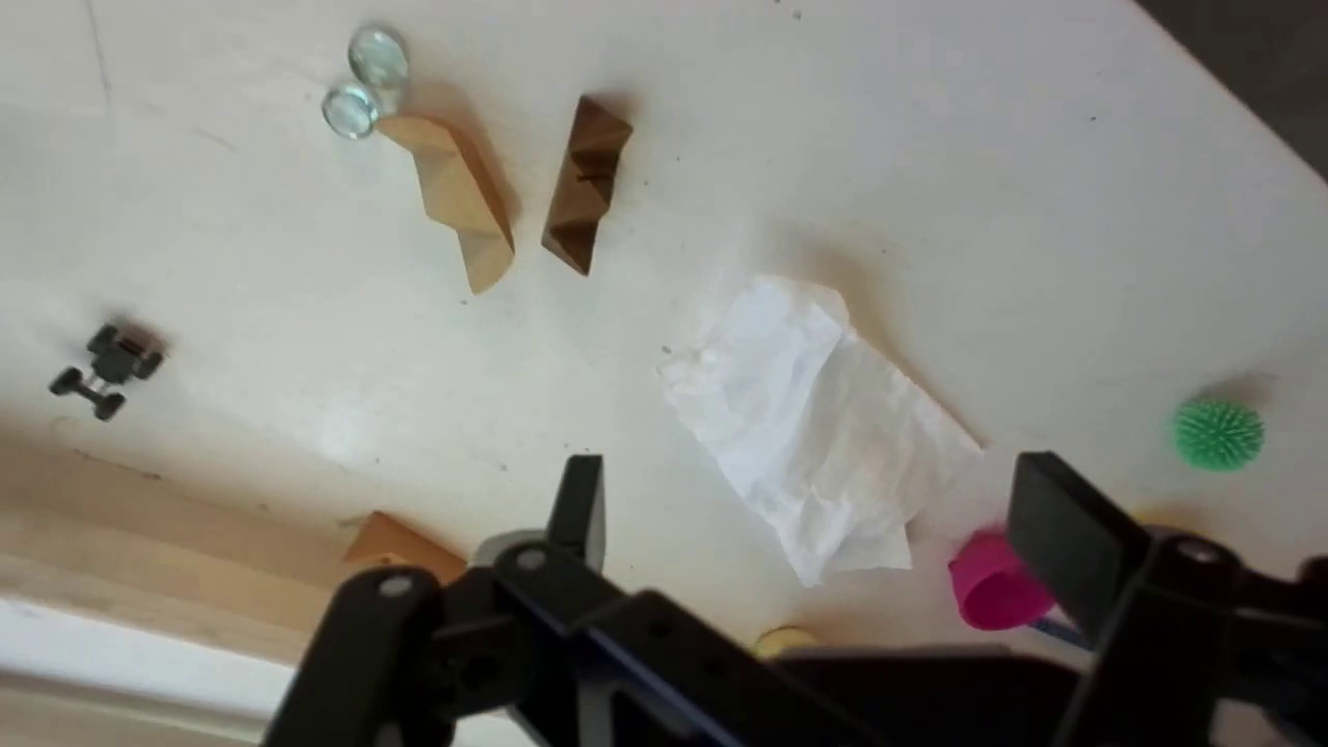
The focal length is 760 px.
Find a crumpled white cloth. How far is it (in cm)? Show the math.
Pixel: (830, 436)
Opposite edges: (744, 502), (895, 366)
Size in the image = sqrt((895 - 744)**2 + (502 - 366)**2) = 203 px
Actual size ~ 9.9 cm
Distance from the camera = focal length * actual size / size in the image = 760 * 9.9 / 203 = 37.1 cm
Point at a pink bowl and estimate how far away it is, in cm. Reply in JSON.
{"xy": [986, 575], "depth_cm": 42.0}
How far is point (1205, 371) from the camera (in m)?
0.39
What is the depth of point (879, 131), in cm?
30.5
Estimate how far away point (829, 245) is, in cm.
33.1
